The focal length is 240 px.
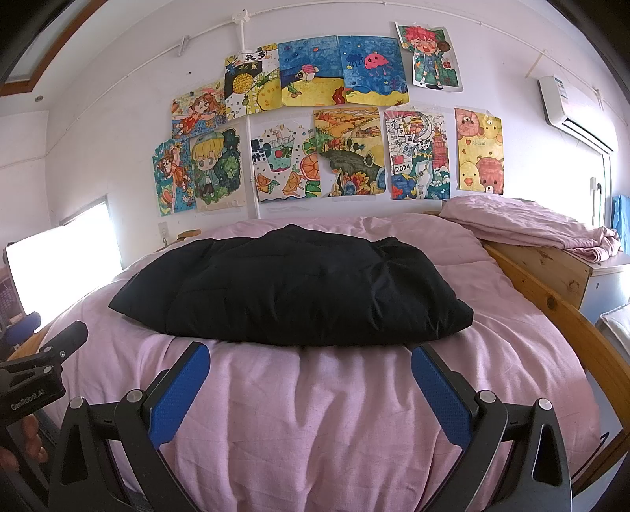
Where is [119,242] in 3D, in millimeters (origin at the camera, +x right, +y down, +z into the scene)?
(-1191, -180, 1143)

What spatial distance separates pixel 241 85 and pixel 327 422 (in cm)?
110.5

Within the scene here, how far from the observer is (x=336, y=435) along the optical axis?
17.8cm

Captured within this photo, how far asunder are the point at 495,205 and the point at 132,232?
170.3 centimetres

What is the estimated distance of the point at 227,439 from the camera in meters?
0.18

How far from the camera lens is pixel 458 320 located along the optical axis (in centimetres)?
22.5

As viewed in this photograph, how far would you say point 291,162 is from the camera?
885mm

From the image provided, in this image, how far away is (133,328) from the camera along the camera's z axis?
0.29 meters

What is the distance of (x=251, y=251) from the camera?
340 millimetres

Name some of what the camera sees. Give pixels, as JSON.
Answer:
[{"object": "wooden cabinet", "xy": [551, 268]}]

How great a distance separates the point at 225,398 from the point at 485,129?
4.068 ft

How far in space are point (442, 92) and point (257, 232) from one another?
0.95 metres

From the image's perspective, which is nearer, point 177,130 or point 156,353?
point 156,353

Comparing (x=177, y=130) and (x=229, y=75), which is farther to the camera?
(x=177, y=130)

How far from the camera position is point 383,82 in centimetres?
70.3

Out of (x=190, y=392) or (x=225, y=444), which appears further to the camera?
(x=225, y=444)

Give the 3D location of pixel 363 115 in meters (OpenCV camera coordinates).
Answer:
(0.202, -0.605, 0.777)

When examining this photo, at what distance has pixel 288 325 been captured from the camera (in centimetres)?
26.1
